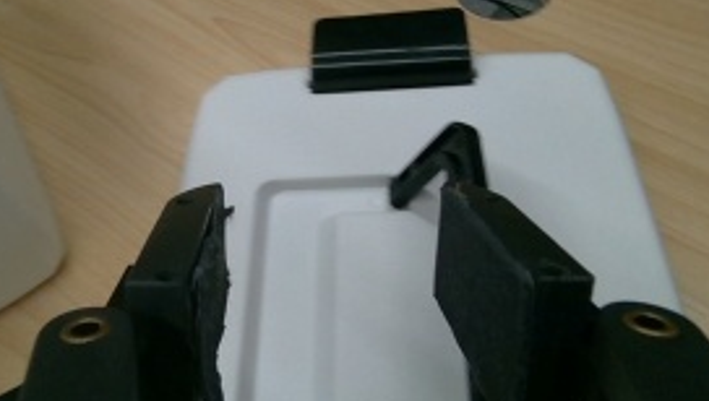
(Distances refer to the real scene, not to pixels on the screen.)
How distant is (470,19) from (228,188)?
0.511ft

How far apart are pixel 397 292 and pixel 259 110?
9.9 cm

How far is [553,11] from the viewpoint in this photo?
29.0 centimetres

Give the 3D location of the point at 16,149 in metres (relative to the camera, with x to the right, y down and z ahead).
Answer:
(-0.153, -0.023, 0.239)

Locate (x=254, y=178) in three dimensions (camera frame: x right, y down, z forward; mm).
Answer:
(-40, -9, 221)

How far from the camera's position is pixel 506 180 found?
0.706 feet

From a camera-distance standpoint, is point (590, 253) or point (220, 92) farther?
point (220, 92)

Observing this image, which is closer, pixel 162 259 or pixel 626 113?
pixel 162 259

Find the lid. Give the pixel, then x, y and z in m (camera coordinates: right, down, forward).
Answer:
[572, 123], at (0.082, -0.030, 0.228)

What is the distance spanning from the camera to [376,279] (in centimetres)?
19.7

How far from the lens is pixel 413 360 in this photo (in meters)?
0.18

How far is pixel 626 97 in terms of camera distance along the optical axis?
0.26 metres

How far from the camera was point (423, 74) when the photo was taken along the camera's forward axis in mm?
236

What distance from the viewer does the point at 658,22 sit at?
0.925ft

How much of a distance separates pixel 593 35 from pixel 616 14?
18mm

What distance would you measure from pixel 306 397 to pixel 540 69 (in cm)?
15.9

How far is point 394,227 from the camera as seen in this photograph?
206mm
